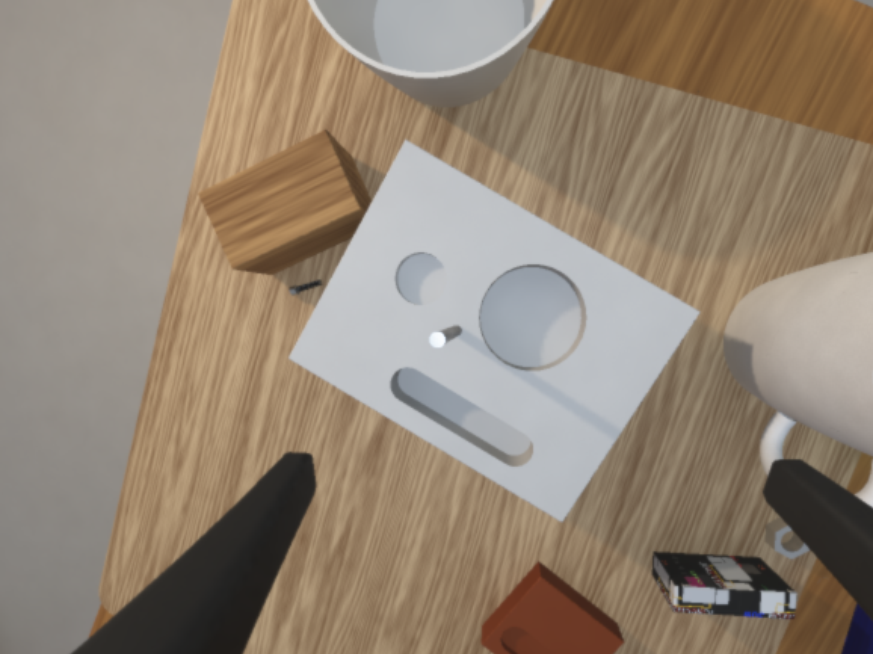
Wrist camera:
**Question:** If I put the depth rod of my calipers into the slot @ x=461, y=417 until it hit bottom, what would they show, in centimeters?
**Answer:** Around 1.8 cm.

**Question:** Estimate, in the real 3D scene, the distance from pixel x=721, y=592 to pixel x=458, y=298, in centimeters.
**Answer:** Around 21.3 cm.

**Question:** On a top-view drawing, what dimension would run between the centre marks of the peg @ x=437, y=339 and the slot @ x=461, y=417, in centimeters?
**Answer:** Around 4.4 cm.

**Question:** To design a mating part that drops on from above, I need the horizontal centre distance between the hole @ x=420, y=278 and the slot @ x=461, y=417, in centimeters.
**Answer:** Around 7.2 cm.

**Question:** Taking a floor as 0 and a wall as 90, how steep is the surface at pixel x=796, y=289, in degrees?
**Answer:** Around 86 degrees.

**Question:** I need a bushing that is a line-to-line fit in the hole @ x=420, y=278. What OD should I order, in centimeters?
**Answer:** Around 2.6 cm.

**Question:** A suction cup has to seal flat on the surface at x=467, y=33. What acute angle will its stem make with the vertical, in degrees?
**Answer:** Around 0 degrees.

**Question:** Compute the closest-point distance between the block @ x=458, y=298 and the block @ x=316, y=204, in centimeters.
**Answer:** Around 0.8 cm.

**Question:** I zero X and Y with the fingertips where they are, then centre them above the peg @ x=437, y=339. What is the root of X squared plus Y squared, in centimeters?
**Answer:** Around 4.1 cm.

